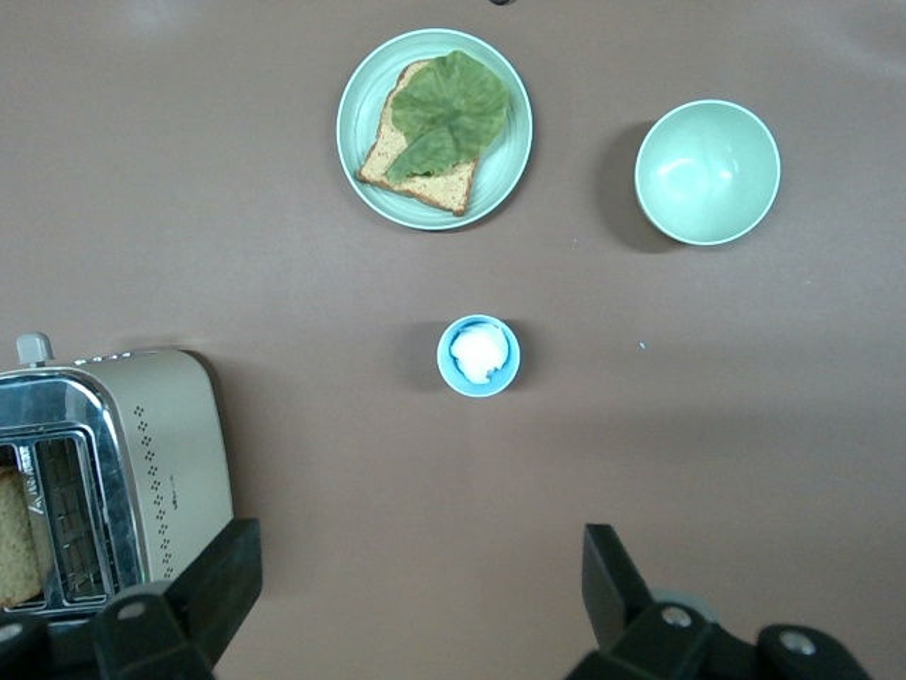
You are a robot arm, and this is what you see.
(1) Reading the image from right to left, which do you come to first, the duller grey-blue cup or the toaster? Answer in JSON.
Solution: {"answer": "the duller grey-blue cup"}
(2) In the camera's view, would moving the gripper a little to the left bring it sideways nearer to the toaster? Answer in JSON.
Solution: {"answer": "yes"}
